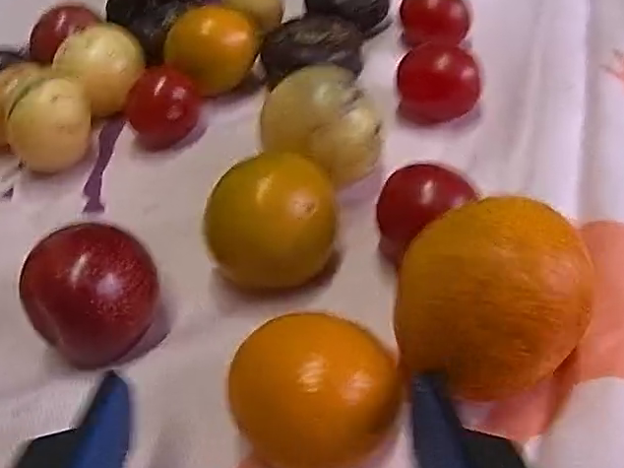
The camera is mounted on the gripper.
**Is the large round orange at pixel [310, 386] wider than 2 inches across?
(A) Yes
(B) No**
B

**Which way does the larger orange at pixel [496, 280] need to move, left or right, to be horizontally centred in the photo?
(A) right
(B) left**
B

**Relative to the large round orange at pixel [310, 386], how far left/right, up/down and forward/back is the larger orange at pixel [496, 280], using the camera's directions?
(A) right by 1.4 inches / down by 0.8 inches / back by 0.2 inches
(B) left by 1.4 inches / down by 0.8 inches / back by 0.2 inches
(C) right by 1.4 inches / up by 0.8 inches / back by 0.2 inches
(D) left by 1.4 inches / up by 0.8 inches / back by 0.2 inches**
C

